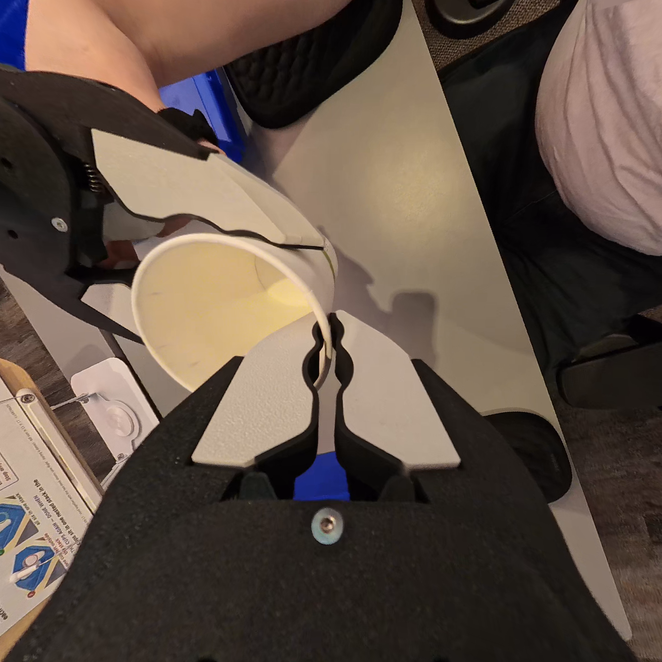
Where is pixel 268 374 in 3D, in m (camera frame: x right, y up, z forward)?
(-0.020, -0.014, 0.088)

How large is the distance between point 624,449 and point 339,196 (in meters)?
1.368

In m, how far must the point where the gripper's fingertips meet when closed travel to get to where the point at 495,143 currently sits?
0.398

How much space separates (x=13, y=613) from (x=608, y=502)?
1.632 meters

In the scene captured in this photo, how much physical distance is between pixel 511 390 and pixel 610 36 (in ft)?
1.081

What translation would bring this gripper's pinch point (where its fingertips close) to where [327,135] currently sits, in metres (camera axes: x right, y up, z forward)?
(-0.003, 0.209, 0.163)

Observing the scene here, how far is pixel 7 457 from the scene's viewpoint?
0.340 meters

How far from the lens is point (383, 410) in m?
0.077

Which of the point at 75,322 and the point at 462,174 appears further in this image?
the point at 75,322

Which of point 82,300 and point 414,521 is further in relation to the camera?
point 82,300

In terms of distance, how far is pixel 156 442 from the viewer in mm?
67

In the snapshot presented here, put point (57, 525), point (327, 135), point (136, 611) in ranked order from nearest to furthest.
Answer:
1. point (136, 611)
2. point (327, 135)
3. point (57, 525)

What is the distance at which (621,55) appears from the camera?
0.222 meters

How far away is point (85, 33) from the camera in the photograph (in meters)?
0.125

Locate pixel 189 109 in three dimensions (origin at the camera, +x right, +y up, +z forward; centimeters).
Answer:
(-17.1, 26.8, 33.6)

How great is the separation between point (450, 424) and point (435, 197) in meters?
0.292

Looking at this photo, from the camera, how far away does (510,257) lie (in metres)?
0.417

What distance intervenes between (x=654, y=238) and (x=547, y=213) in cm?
11.0

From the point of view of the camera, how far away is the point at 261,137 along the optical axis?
32.7cm

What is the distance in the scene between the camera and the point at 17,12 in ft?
0.925

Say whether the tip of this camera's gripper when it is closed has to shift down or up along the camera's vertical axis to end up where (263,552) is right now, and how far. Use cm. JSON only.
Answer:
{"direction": "down", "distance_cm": 4.4}

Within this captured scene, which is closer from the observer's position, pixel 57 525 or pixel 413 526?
pixel 413 526

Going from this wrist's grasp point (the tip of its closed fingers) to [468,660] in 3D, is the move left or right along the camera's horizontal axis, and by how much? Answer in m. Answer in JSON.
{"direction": "right", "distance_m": 0.019}

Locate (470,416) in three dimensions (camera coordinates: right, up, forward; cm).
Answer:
(3.8, -2.3, 7.6)

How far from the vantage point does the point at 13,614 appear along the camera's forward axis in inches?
12.61

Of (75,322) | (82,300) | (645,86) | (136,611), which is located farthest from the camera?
(75,322)

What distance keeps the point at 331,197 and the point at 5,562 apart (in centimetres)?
57.1
